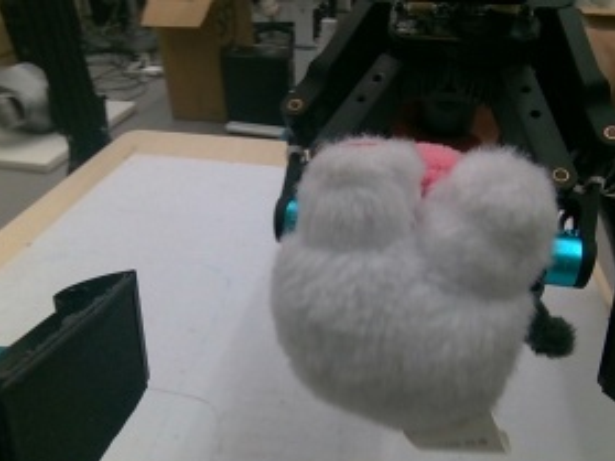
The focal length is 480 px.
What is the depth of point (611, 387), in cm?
9.3
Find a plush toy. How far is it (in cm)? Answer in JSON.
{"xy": [413, 259], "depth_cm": 7.7}
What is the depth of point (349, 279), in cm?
7.6
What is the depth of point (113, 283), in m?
0.084
